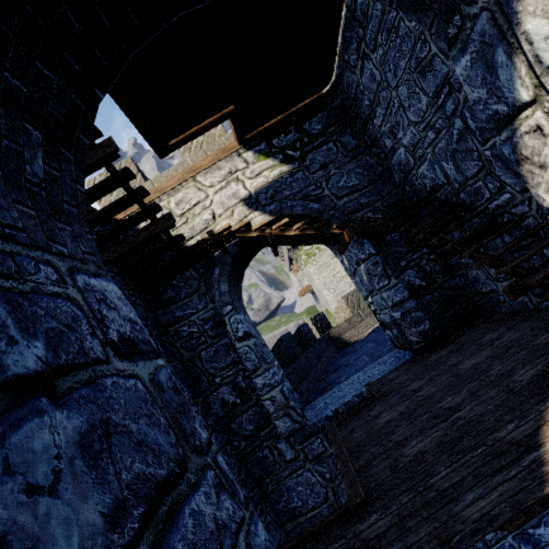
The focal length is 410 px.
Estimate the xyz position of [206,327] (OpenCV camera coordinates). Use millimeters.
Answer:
(-1420, 1152, 8659)

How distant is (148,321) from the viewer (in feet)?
27.6

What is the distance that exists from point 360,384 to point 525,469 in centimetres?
617

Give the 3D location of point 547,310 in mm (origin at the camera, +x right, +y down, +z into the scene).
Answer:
(4217, 555, 5950)

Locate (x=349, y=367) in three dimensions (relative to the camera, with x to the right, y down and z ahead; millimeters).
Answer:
(2378, 2932, 12447)

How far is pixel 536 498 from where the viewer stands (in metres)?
2.49

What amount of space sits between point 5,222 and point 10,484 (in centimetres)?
124

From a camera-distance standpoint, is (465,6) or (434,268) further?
(434,268)

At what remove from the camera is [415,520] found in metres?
3.05

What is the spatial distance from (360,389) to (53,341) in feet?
25.1

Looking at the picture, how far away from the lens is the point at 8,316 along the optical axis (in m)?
1.53

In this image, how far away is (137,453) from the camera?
1.74m

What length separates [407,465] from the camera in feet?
13.0

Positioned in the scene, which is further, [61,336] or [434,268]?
[434,268]

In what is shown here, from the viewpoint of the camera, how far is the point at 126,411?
187 centimetres

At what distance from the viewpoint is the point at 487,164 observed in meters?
5.65

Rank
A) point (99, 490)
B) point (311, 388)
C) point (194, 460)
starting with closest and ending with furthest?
point (99, 490)
point (194, 460)
point (311, 388)

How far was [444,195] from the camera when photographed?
284 inches

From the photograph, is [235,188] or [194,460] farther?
[235,188]

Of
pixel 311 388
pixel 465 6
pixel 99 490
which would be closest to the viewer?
pixel 99 490

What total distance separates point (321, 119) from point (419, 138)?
281 centimetres

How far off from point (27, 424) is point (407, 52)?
21.7 ft

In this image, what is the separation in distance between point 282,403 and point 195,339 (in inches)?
89.1
